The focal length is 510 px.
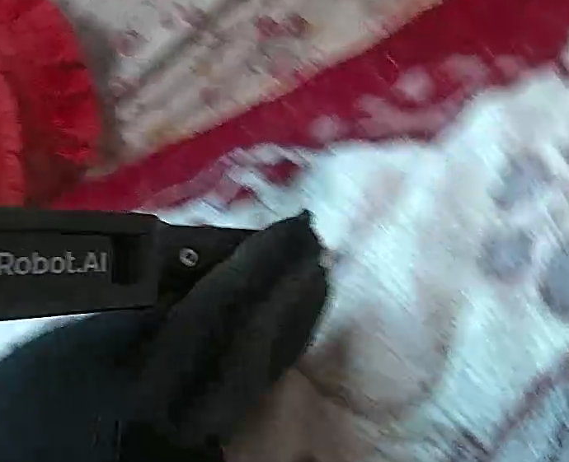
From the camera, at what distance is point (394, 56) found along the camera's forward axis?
30.3 cm

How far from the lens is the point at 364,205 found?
209 mm

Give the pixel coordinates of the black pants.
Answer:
(228, 349)

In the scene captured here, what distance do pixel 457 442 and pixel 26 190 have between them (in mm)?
423

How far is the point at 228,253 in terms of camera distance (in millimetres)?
147

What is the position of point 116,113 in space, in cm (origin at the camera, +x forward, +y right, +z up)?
(45.4, -15.3, 11.5)

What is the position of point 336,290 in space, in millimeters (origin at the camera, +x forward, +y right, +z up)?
(182, 19, -21)

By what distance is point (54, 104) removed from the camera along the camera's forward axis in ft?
1.340

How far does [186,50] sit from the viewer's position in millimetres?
435

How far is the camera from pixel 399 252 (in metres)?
0.181

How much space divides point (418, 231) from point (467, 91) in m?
0.097

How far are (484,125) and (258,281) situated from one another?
0.138m

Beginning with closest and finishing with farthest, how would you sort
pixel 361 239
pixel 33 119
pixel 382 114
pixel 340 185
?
1. pixel 361 239
2. pixel 340 185
3. pixel 382 114
4. pixel 33 119

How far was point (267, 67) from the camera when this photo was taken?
1.448 ft

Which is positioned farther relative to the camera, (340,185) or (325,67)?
(325,67)

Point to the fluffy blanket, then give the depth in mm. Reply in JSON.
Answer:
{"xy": [553, 341], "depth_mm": 126}

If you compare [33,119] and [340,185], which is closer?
[340,185]

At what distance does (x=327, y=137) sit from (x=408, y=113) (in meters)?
0.044

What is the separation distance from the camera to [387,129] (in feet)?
0.804
